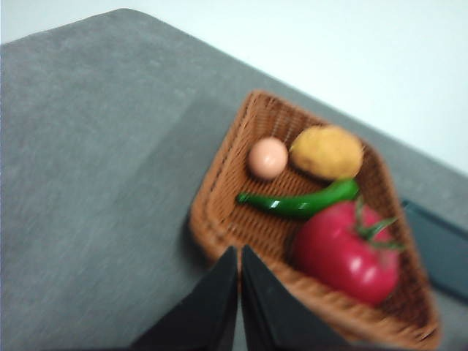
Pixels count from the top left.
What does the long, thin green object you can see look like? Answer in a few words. A green chili pepper
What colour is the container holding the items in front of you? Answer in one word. Brown
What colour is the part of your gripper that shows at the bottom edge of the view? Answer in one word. Black
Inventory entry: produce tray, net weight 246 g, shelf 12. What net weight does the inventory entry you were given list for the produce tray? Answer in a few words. 246 g
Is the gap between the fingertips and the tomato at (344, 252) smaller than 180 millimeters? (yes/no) Yes.
